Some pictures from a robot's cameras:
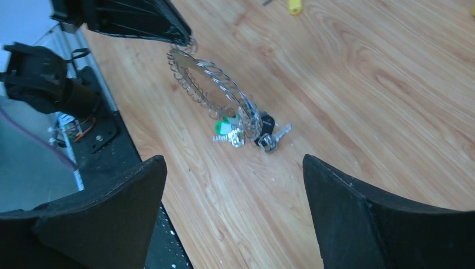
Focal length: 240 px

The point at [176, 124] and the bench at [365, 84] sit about twenty-nine centimetres from each other.
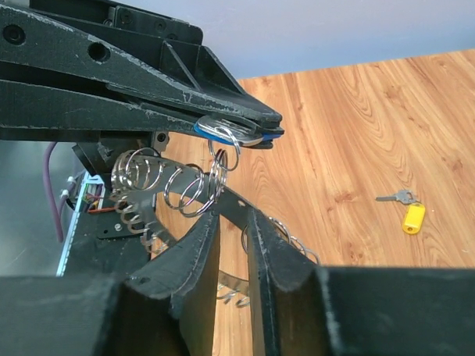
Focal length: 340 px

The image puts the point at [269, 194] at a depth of fifty-one centimetres.
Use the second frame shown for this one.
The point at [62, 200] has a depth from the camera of fifty-three centimetres.
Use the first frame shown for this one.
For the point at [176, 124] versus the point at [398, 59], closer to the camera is the point at [398, 59].
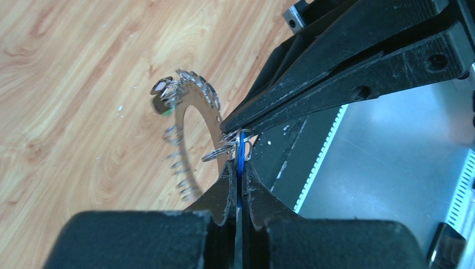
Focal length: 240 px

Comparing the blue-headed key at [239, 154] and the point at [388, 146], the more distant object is the point at [388, 146].
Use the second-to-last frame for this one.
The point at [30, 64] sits fourteen centimetres from the camera.
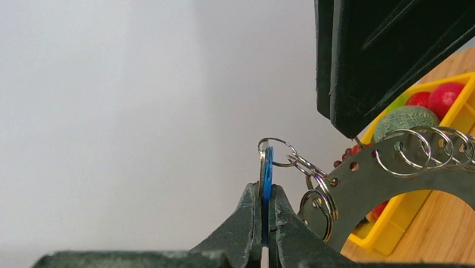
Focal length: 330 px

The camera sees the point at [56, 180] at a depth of sixty-seven centimetres.
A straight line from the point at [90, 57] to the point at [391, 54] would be seventy centimetres long.
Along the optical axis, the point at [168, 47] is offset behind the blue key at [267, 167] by sixty-two centimetres.
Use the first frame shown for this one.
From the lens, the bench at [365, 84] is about thirty-two centimetres away.
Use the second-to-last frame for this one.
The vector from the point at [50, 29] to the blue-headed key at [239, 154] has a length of thirty-nine centimetres.
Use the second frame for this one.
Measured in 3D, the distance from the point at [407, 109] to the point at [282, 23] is twenty-nine centimetres.
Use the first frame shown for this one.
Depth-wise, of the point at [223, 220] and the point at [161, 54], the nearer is the point at [223, 220].
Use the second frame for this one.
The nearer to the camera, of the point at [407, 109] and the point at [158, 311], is the point at [158, 311].
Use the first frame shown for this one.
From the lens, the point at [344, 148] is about thirty-one centimetres away.
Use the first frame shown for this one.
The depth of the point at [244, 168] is thirty-four centimetres.
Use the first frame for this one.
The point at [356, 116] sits thirty-one centimetres from the camera.
